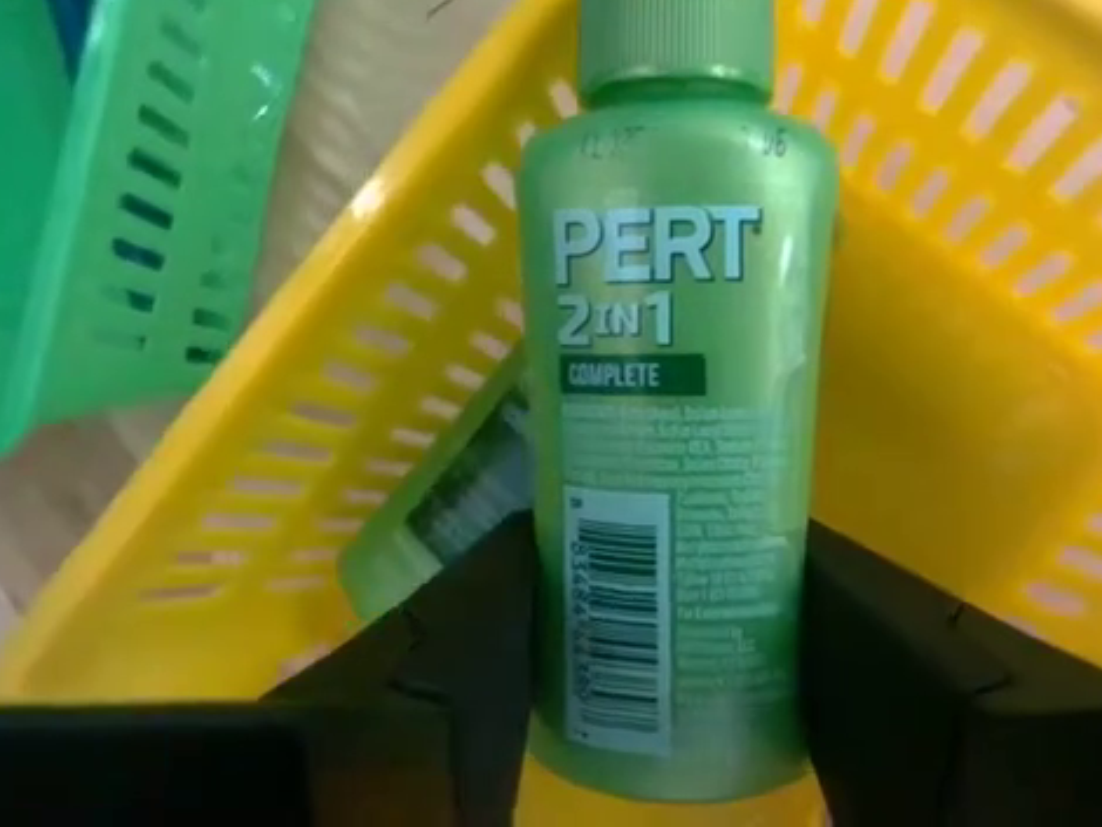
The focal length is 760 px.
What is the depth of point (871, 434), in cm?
13.1
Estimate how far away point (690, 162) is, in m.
0.07
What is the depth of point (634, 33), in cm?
7.6
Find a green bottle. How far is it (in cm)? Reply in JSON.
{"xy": [678, 183], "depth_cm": 7.1}
